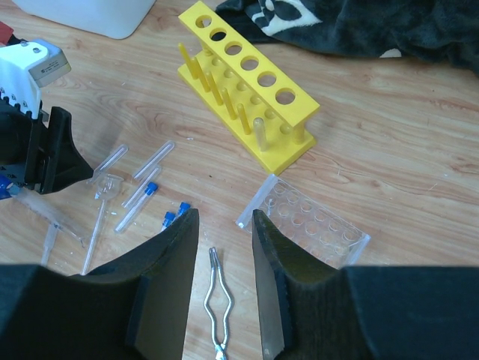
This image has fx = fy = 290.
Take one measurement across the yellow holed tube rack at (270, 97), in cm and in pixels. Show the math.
True size ≈ 24.5 cm
Edges: (179, 16), (305, 151)
Size in the image = √((305 - 179)² + (151 - 16)²) = 185 px
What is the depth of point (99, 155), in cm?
44.7
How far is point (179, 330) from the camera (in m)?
0.103
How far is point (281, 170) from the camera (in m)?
0.386
